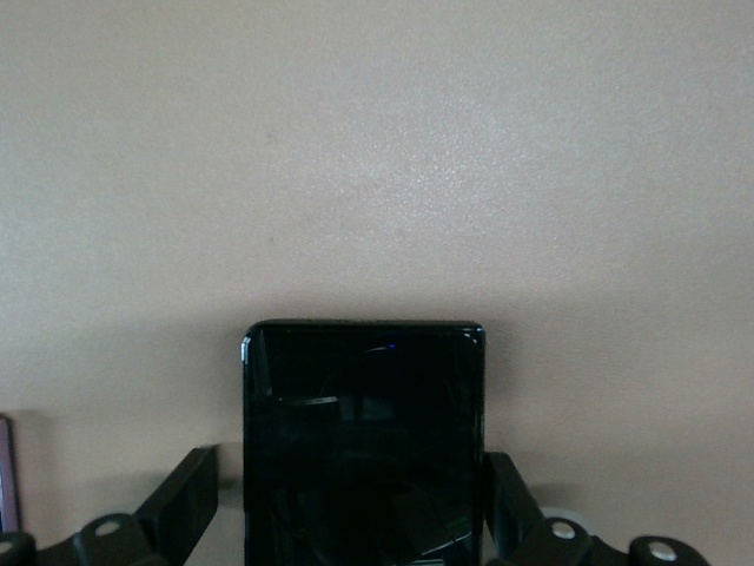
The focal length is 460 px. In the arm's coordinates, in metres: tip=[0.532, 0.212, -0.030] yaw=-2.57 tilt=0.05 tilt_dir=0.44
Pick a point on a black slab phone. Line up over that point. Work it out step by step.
Black slab phone: pixel (366, 425)
Going straight down, the gripper lands at: (352, 460)
Offset right in the image ≈ 0.009 m
Offset up in the image ≈ 0.026 m
Image right, in the arm's axes = (cos(yaw), sin(yaw)) = (cos(-2.57), sin(-2.57)) = (-0.841, -0.541)
Image up, in the arm's axes = (-sin(yaw), cos(yaw)) = (0.541, -0.841)
Move = offset right · image right + offset up · image up = 0.009 · (-0.841, -0.541) + 0.026 · (0.541, -0.841) = (0.006, -0.027) m
Goal = tip + move = (0.532, 0.212) + (0.006, -0.027) = (0.538, 0.185) m
Length of the move = √(0.006² + (-0.027)²) = 0.028 m
Lined up before the move (within 0.02 m)? 0.028 ≥ 0.02, so no
